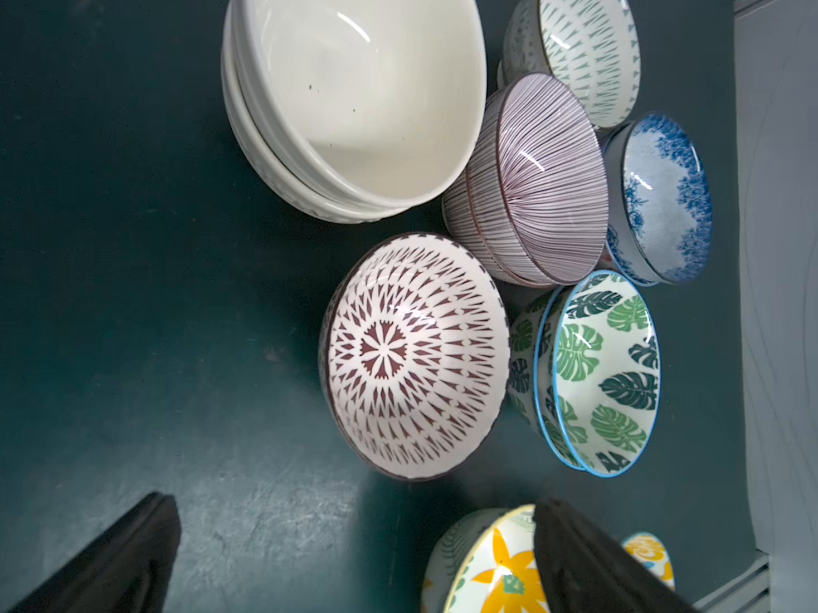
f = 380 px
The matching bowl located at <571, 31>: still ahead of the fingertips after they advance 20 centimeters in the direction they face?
Yep.
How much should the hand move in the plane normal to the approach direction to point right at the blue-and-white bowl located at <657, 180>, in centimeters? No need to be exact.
Go 23 centimeters right and 4 centimeters up.
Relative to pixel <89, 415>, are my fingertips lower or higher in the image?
In the image, the fingertips appear lower than pixel <89, 415>.
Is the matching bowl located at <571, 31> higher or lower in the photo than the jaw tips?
The matching bowl located at <571, 31> is higher in the photo.
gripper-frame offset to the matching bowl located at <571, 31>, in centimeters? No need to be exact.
Shift 16 centimeters right, 13 centimeters up and 27 centimeters forward.
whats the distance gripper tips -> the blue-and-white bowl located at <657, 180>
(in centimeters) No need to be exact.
I'd put it at 34 centimeters.
